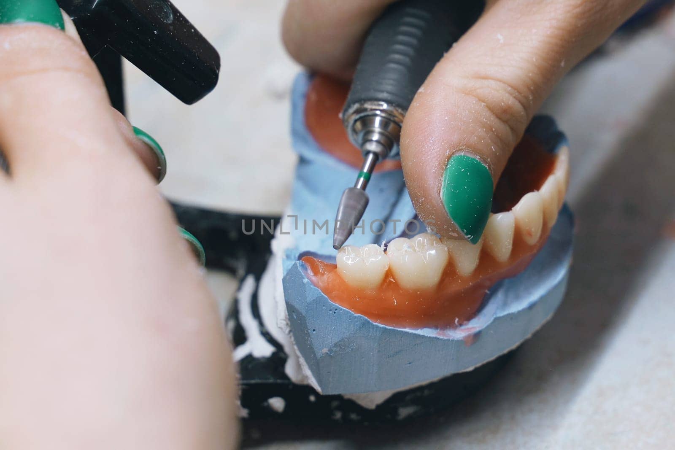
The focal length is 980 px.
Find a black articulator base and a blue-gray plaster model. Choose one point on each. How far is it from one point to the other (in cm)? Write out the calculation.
Black articulator base: at (273, 367), depth ≈ 19.5 cm
Blue-gray plaster model: at (386, 347), depth ≈ 17.4 cm
Difference in the image plane ≈ 2.3 cm
Depth difference = 19.5 - 17.4 = 2.1 cm
Total distance = √(difference in the image plane² + depth difference²) = √(2.3² + 2.1²) = 3.1 cm
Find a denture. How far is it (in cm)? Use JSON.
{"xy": [411, 268], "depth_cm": 17.7}
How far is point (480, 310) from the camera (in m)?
0.188
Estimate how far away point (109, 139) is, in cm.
14.3
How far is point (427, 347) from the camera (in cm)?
17.7
